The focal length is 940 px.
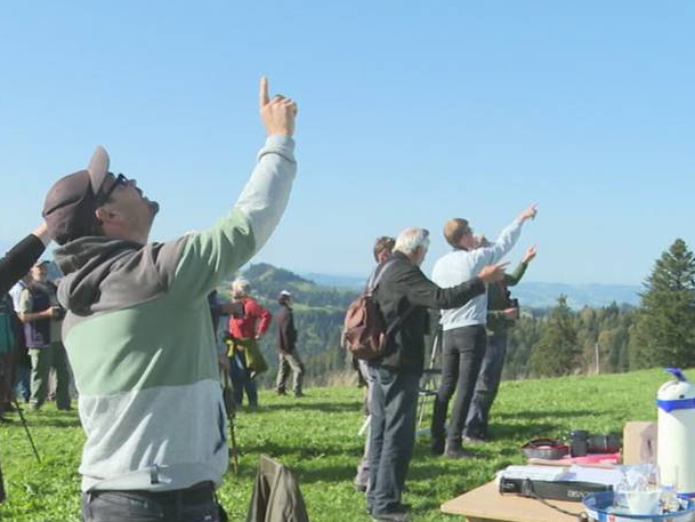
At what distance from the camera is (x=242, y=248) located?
246cm

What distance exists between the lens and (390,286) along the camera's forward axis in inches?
275

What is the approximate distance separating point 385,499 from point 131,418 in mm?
4644

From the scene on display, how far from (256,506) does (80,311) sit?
3.06ft

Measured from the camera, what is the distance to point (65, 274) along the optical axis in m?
2.79

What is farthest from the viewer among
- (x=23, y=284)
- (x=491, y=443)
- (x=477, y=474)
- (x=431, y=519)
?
(x=23, y=284)

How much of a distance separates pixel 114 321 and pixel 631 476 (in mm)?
2163

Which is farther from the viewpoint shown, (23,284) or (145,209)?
(23,284)

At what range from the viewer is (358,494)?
25.8 ft

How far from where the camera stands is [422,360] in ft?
23.1

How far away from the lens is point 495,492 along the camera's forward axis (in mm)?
3816

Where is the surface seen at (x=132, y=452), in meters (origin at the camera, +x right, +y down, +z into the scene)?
(-0.59, 0.53, 2.58)

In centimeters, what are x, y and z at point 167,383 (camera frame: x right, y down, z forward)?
(-50, 34, 258)

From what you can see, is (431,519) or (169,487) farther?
(431,519)

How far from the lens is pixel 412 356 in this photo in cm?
691

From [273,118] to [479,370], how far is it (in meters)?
7.08

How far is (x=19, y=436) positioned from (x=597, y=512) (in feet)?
30.9

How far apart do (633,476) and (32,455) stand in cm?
782

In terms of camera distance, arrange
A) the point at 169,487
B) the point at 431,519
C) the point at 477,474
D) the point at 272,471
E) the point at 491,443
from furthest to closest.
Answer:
the point at 491,443 → the point at 477,474 → the point at 431,519 → the point at 272,471 → the point at 169,487

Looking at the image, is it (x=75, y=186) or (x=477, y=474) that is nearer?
(x=75, y=186)

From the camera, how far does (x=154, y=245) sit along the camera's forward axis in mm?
2563

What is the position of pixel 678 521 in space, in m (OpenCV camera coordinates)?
(1.14, 0.90, 3.36)

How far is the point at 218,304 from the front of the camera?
11238 mm
